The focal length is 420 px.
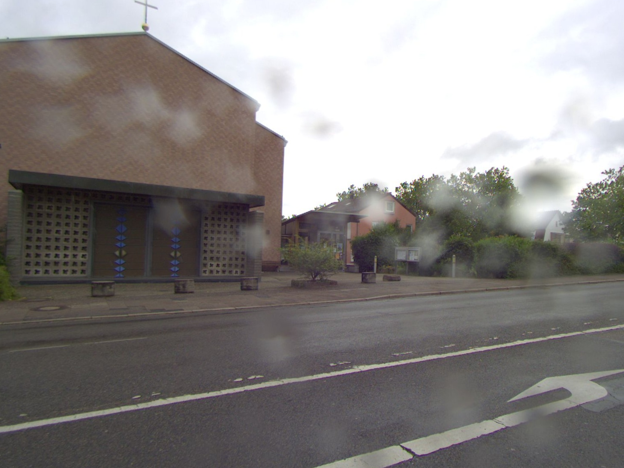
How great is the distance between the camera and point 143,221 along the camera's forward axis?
755 inches

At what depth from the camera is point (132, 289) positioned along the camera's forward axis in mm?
14378

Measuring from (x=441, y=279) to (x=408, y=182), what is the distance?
62.8 meters

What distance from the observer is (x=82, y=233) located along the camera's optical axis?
1798cm

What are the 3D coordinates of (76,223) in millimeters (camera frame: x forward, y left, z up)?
(17894, 9478, 387)

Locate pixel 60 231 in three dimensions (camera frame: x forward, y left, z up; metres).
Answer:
(17.59, 9.93, 0.10)

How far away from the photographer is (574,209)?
5380 cm

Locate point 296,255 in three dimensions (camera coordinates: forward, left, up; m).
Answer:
(15.86, 0.54, -0.77)

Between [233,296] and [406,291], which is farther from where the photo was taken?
[406,291]

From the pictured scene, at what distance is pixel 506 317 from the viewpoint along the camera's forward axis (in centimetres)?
830

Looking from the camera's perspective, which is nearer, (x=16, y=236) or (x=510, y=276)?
(x=16, y=236)

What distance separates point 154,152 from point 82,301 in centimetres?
1303

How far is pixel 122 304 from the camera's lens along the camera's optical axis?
36.4 feet

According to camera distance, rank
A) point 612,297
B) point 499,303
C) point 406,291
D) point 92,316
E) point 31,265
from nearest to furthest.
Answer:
point 92,316
point 499,303
point 612,297
point 406,291
point 31,265

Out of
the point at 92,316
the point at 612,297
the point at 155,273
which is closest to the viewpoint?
the point at 92,316

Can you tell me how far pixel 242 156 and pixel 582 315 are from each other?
20.2 metres

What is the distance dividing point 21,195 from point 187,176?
801 cm

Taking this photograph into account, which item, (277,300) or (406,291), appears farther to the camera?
(406,291)

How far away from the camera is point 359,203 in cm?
5205

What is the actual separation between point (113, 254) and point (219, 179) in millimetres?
7584

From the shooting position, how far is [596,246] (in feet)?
81.1

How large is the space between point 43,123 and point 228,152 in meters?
8.66

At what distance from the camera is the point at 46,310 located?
1005 cm
